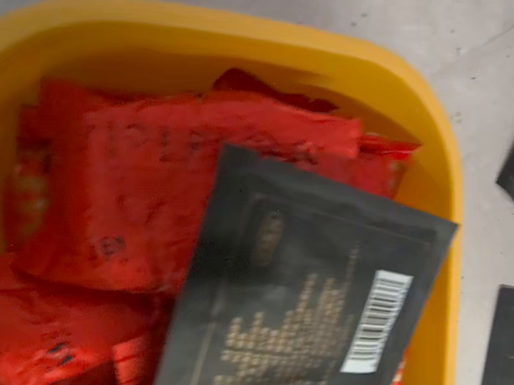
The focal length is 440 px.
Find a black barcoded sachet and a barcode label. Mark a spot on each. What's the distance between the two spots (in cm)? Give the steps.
Black barcoded sachet: pixel (315, 269), depth ≈ 13.3 cm
Barcode label: pixel (389, 288), depth ≈ 15.0 cm
Difference across the image ≈ 2.6 cm
Depth difference = 15.0 − 13.3 = 1.7 cm
Straight-line distance = √(difference across the image² + depth difference²) = √(2.6² + 1.7²) = 3.1 cm
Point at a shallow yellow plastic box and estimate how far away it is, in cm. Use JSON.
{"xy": [100, 40], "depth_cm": 11.3}
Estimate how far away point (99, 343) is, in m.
0.134
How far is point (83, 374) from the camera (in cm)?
13.1
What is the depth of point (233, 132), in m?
0.124
